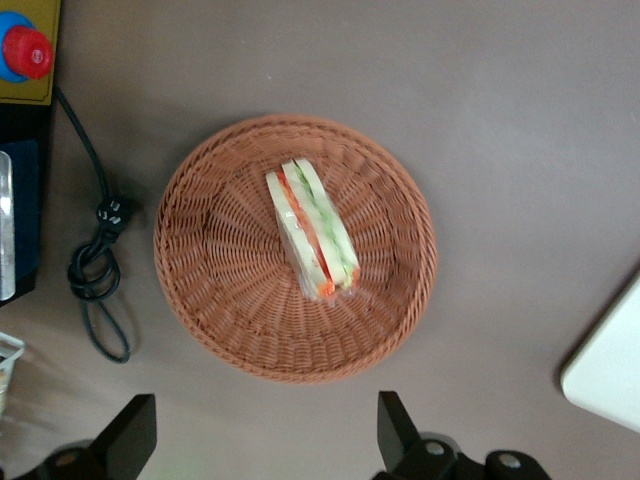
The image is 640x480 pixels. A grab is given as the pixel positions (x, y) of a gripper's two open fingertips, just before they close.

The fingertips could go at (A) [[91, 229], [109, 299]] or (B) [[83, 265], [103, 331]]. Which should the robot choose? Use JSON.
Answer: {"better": "A", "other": "finger_hits_object"}

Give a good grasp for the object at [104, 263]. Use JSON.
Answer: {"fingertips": [[91, 228], [128, 257]]}

